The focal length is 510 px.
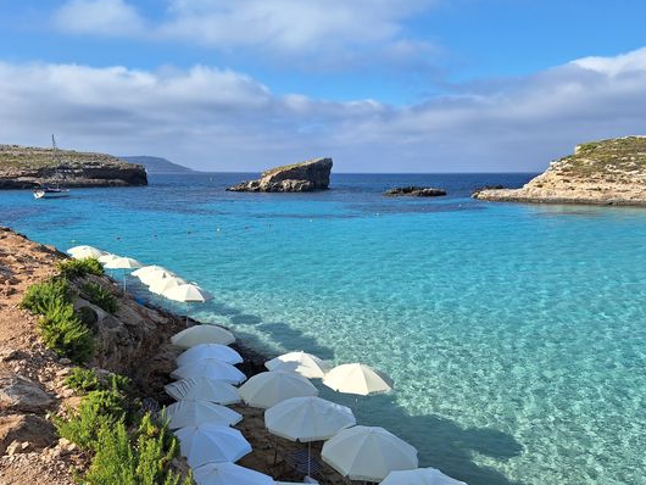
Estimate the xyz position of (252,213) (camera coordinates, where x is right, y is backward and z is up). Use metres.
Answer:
(-10.10, -73.70, 4.12)

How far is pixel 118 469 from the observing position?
6.37 meters

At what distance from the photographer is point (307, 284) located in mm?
29381

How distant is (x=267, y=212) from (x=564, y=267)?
48743 millimetres

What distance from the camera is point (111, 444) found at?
6.83m

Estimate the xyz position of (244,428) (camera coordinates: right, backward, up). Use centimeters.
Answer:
(-216, -1407, -513)

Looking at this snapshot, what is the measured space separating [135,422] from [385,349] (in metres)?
12.3

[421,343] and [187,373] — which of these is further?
[421,343]

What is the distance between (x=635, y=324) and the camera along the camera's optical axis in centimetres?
2200

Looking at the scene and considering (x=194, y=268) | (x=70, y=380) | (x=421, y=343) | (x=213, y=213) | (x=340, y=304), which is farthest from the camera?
(x=213, y=213)

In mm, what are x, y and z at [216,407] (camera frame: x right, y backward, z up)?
(-2634, -12651, -4090)

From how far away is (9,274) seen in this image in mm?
16708

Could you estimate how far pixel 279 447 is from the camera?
13.2 m

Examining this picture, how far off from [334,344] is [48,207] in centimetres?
7559

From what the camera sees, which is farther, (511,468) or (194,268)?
(194,268)

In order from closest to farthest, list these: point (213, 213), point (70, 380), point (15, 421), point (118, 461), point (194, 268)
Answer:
point (118, 461) → point (15, 421) → point (70, 380) → point (194, 268) → point (213, 213)

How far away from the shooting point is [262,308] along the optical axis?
25033 millimetres

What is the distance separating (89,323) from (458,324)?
15.1 m

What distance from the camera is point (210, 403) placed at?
12.8m

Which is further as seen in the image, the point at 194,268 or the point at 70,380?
the point at 194,268

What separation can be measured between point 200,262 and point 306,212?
40217 millimetres

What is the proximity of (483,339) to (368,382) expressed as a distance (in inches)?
323

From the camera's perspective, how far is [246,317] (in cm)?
2391
